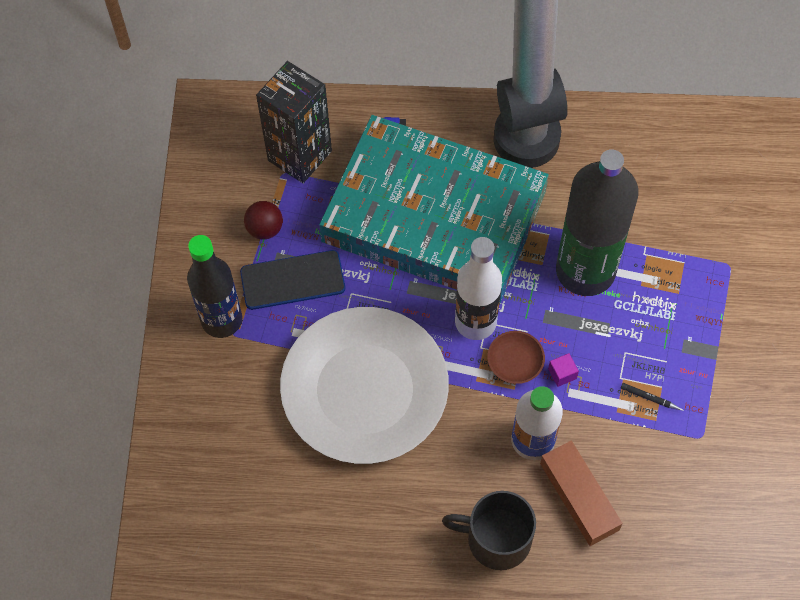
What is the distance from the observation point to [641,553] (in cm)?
194.5

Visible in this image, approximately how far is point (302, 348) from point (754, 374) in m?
0.64

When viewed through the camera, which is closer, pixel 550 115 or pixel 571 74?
pixel 550 115

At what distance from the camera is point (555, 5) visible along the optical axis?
1.93m

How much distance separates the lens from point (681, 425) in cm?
202.0

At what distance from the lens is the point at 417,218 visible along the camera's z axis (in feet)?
6.88

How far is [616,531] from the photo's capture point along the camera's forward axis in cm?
195.3

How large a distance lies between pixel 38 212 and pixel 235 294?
52.08 inches

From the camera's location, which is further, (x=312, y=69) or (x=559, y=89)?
(x=312, y=69)

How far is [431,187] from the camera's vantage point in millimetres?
2119

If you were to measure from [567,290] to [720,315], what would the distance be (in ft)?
0.72

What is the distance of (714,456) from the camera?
6.567 feet

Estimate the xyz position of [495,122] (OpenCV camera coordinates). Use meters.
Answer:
(0.144, -0.267, 2.195)

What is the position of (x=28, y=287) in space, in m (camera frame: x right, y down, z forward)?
(-0.793, -0.027, 3.119)

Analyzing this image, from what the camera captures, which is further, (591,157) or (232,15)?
(232,15)

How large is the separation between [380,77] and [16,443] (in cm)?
114.7

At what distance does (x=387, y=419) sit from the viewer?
202.3 centimetres
